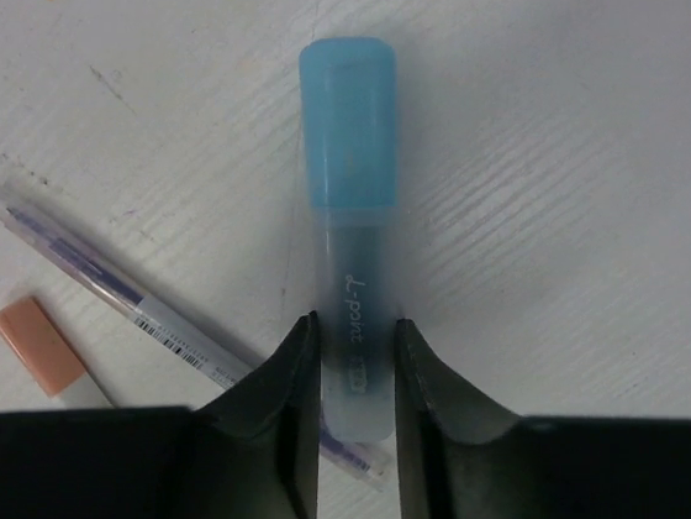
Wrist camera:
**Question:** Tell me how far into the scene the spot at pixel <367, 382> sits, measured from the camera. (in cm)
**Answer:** Depth: 14.1 cm.

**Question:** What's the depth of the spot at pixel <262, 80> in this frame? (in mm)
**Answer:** About 133 mm from the camera.

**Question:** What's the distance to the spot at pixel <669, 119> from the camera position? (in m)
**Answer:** Maybe 0.132 m.

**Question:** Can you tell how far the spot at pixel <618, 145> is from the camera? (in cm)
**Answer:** That's 13.5 cm.

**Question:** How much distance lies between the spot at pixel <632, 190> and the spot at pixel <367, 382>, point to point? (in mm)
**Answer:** Roughly 96 mm.

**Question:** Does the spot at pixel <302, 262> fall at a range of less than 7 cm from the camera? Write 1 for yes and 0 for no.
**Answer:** 0

